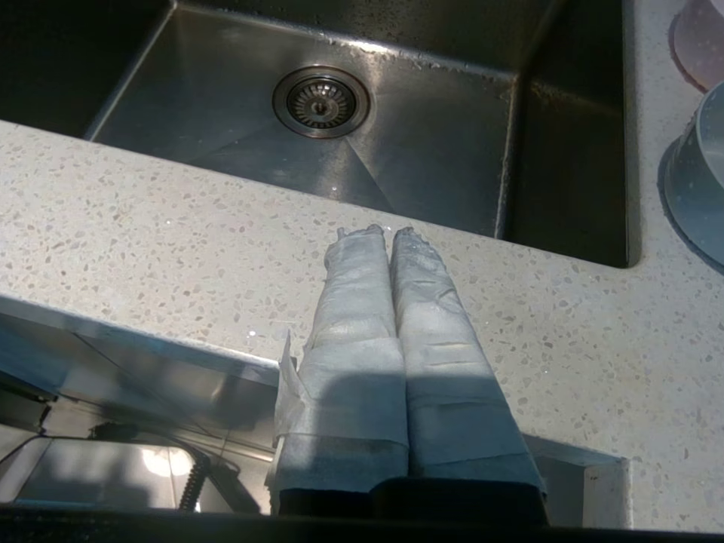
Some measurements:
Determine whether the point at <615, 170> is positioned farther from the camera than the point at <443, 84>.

No.

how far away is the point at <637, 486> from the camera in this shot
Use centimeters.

Approximately 22.1 cm.

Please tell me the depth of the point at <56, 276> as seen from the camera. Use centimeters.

Approximately 23.8 cm.

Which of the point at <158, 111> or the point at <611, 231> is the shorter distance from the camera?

The point at <611, 231>.

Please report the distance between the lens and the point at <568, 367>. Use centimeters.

Approximately 24.4 cm.

